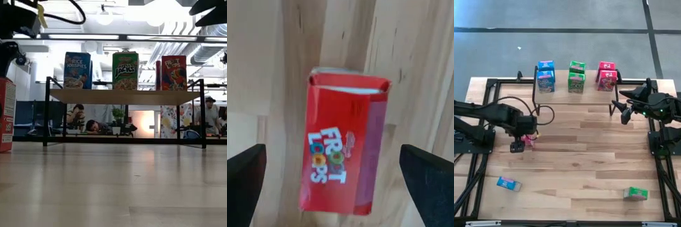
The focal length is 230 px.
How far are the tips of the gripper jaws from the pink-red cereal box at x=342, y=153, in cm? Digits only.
0.6

